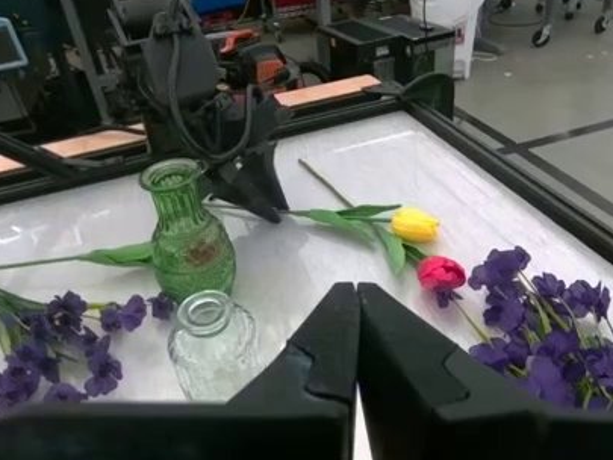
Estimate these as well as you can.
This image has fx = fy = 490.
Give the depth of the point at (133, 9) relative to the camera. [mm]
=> About 456 mm from the camera.
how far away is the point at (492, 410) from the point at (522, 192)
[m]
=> My estimate is 0.537 m.
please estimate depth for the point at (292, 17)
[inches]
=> Roughly 150.5 in from the viewpoint.
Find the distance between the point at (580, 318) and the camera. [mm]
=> About 376 mm from the camera.
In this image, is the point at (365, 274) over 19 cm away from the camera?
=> yes
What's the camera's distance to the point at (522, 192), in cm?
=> Roughly 54.2 cm.
